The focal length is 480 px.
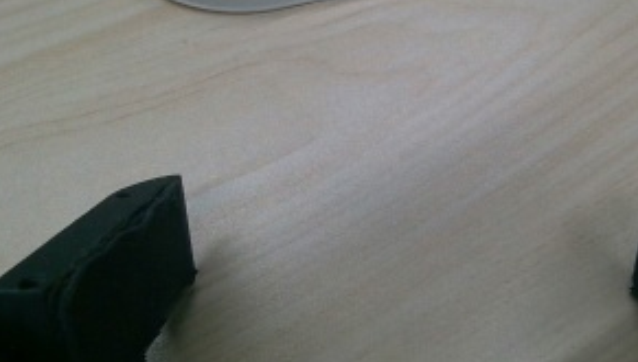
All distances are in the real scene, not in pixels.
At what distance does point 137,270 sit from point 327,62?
72 millimetres

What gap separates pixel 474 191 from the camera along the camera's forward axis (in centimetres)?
10.4

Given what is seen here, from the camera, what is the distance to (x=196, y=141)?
0.117 metres

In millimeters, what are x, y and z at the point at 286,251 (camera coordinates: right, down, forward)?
(-7, 15, 103)

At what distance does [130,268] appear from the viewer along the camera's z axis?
0.073 m

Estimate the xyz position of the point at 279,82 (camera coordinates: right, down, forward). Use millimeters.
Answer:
(-10, -25, 123)

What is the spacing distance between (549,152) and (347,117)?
0.049 metres

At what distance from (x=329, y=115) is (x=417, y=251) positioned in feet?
0.131

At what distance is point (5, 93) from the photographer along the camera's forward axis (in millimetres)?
129

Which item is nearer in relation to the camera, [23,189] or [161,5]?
[23,189]

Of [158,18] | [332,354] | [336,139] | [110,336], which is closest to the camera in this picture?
[110,336]

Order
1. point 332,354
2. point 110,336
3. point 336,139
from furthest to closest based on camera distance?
point 336,139
point 332,354
point 110,336

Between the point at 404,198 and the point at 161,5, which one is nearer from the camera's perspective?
the point at 404,198

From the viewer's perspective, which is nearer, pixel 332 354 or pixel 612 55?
pixel 332 354

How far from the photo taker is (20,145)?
4.80 inches

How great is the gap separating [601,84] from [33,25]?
0.153m

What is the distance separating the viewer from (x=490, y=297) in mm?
94

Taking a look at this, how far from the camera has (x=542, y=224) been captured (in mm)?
99

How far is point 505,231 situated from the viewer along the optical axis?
3.93 inches

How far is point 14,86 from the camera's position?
13.0 centimetres

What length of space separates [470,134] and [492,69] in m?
0.021

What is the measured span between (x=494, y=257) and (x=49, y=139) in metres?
0.108

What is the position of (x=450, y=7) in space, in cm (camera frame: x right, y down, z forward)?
(3.7, -4.8, 12.8)
